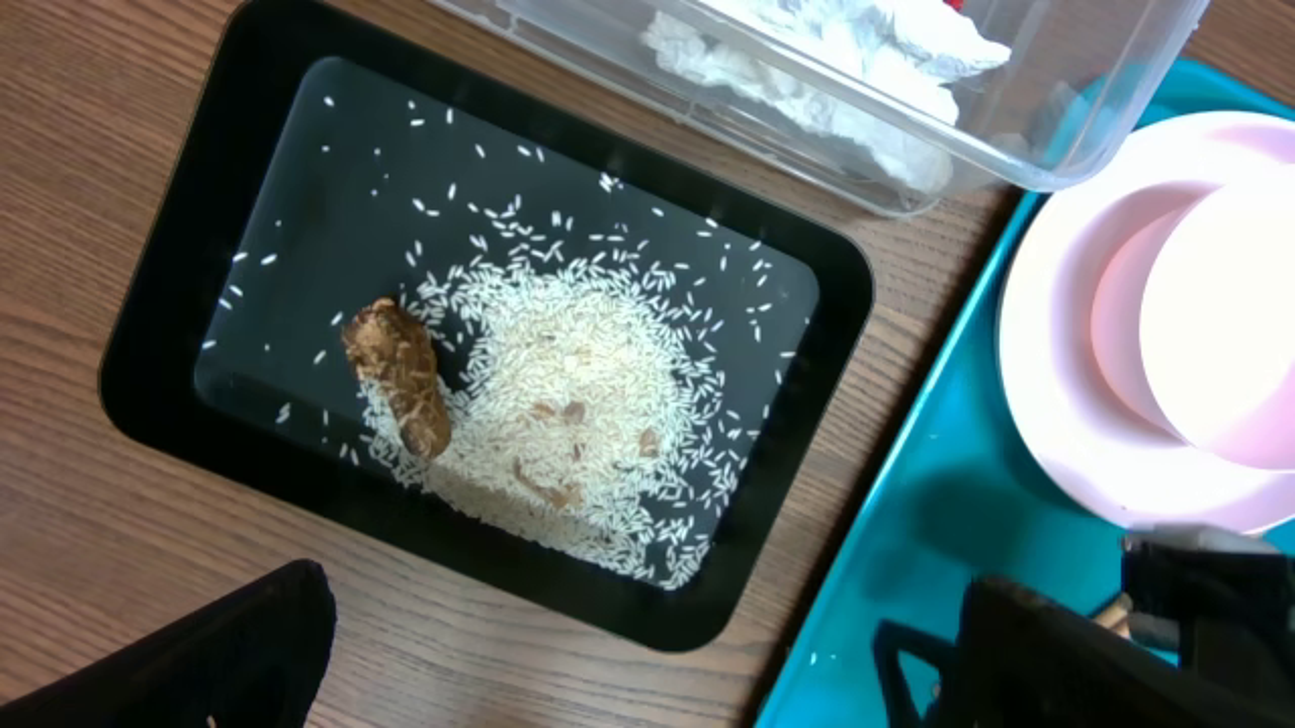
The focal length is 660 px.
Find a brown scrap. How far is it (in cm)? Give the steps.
Pixel: (385, 334)
Opposite edges: (361, 309), (451, 440)
Size in the image = √((451 − 361)² + (440 − 309)²) = 159 px
Physical size ≈ 6.5 cm
Distance = focal length × physical size / size in the image = 660 × 6.5 / 159 = 27.0 cm
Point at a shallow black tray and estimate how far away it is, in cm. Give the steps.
Pixel: (290, 33)
Opposite edges: (166, 196), (801, 455)
Size in the image = √((801 − 166)² + (455 − 196)²) = 686 px
Physical size ≈ 27.4 cm
Distance = focal length × physical size / size in the image = 660 × 27.4 / 686 = 26.4 cm
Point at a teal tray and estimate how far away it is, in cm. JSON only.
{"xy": [968, 516], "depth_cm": 30.9}
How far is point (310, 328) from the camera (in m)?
0.291
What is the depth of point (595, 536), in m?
0.303
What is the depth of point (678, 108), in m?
0.285
